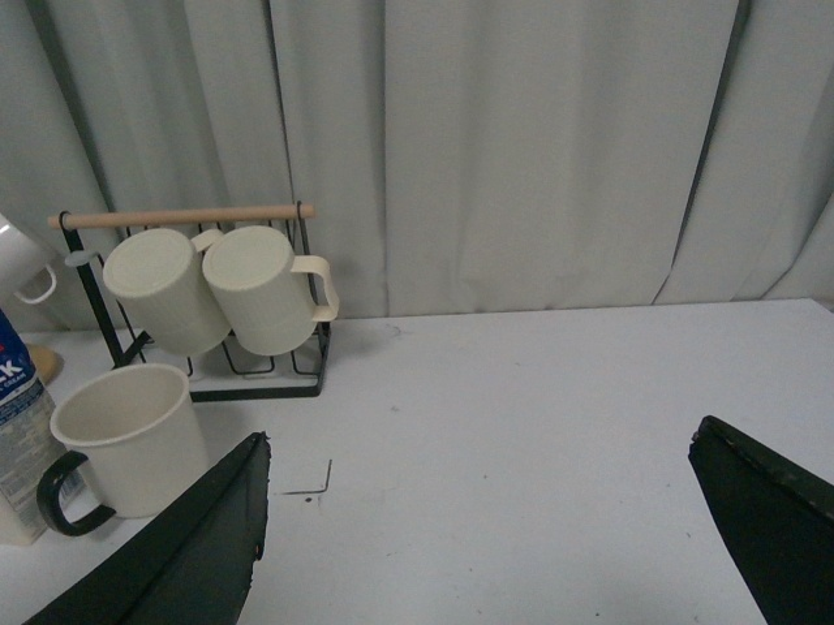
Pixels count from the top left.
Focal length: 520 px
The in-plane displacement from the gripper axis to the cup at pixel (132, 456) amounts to 20.7 cm left and 19.2 cm down.
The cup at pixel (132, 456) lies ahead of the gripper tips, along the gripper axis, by 18.5 cm.
